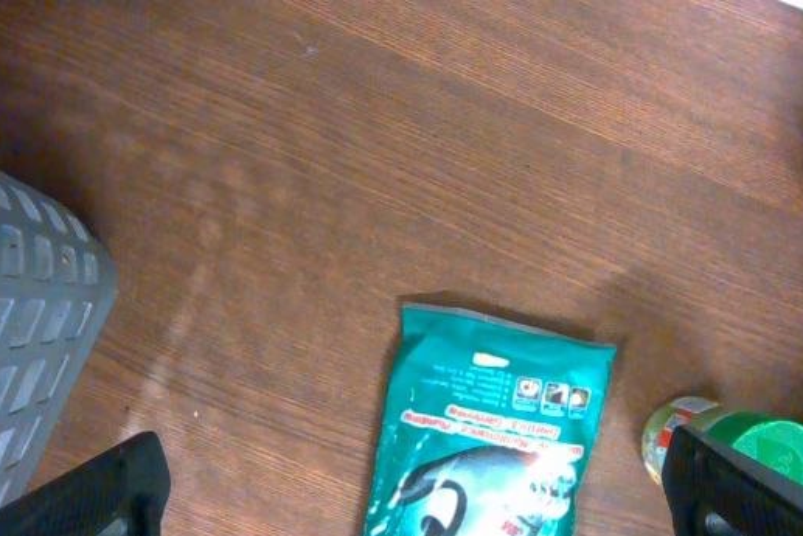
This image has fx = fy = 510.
**Question:** To back away from the green-lidded jar, should the gripper move toward the right or left side of the image?
a) right
b) left
**Answer:** b) left

**Question:** Drag the green-lidded jar horizontally toward the nearest side edge of the frame. Which of its sides is at the front, left or right?
a) right
b) left
**Answer:** a) right

